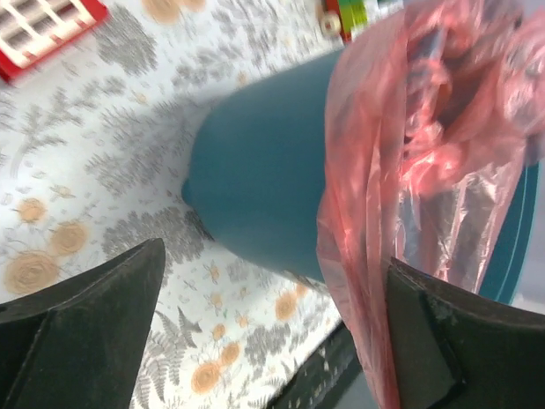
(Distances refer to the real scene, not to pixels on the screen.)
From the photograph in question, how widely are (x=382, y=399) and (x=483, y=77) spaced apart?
19.2cm

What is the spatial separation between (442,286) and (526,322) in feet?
0.100

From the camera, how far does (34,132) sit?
285 mm

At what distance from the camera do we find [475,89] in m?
0.206

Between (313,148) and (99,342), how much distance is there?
15.1 centimetres

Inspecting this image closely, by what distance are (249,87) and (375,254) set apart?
239mm

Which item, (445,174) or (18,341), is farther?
(445,174)

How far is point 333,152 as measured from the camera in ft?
0.516

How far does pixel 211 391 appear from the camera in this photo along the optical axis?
1.410ft

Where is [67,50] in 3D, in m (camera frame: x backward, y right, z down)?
(-0.296, -0.181, -0.135)

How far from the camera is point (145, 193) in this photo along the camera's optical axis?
0.354 m

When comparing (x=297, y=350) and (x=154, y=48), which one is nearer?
(x=154, y=48)

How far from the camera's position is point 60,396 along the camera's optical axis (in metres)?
0.073

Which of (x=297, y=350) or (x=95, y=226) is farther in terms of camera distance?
(x=297, y=350)

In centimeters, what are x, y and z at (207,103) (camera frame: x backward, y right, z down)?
(-39.3, -7.5, -11.5)

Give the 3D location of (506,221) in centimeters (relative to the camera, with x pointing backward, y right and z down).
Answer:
(-32.2, 21.6, 1.6)

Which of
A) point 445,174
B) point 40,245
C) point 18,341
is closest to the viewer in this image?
point 18,341

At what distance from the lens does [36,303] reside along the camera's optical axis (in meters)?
0.076

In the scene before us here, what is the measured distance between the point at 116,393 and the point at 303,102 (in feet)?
0.603

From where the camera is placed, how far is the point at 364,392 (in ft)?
2.207

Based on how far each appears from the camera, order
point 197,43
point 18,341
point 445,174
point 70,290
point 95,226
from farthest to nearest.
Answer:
point 197,43, point 95,226, point 445,174, point 70,290, point 18,341

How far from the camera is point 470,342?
0.068m

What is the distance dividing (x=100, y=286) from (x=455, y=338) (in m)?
0.086
